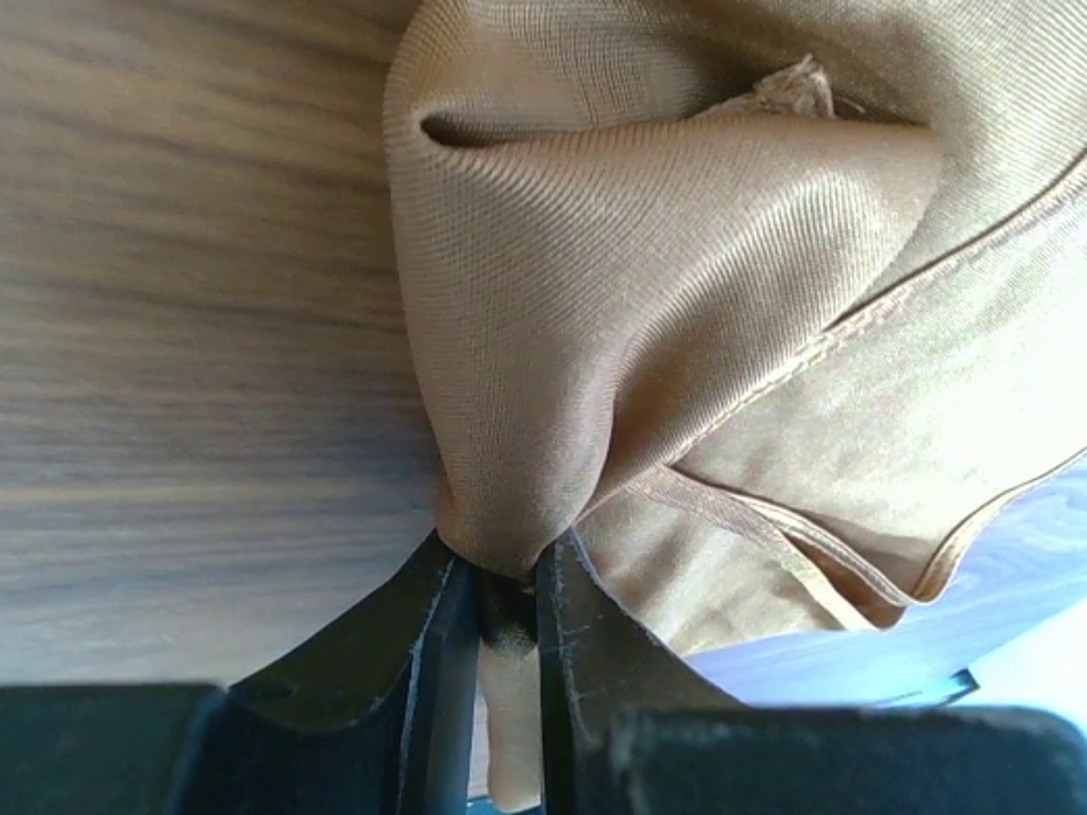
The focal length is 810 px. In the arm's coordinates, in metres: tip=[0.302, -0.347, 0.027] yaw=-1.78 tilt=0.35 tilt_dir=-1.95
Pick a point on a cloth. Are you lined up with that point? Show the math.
Cloth: at (801, 190)
Spot straight below the gripper: (489, 473)
Gap right in the image ≈ 0.038 m
Gap up in the image ≈ 0.070 m
Image right, in the arm's axes = (cos(yaw), sin(yaw)) = (cos(-1.78), sin(-1.78)) = (-0.208, -0.978)
Image up, in the arm's axes = (-sin(yaw), cos(yaw)) = (0.978, -0.208)
Move = gap right × image right + gap up × image up = 0.038 × (-0.208, -0.978) + 0.070 × (0.978, -0.208) = (0.061, -0.052) m
Target = tip + move = (0.302, -0.347) + (0.061, -0.052) = (0.363, -0.399) m
Distance to move = √(0.061² + (-0.052)²) = 0.080 m
Lined up (within 0.02 m)? 0.080 ≥ 0.02, so no
